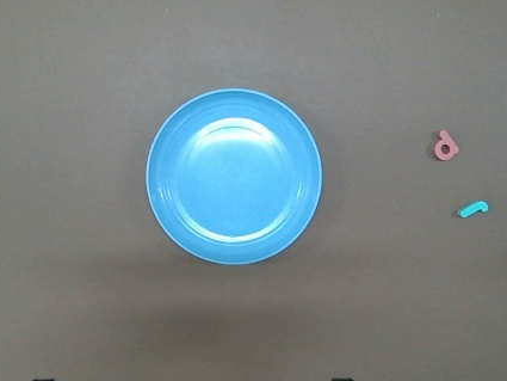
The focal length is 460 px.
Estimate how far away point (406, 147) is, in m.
0.541
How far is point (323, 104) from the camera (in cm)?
53.5
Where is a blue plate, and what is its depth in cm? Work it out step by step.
Position in the image: (235, 164)
Endpoints: (234, 88), (234, 263)
Apparent span = 263 - 88 = 175 px
Physical span ~ 19.7 cm
Depth = focal length * physical span / apparent span = 460 * 19.7 / 175 = 51.8 cm
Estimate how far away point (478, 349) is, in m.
0.571
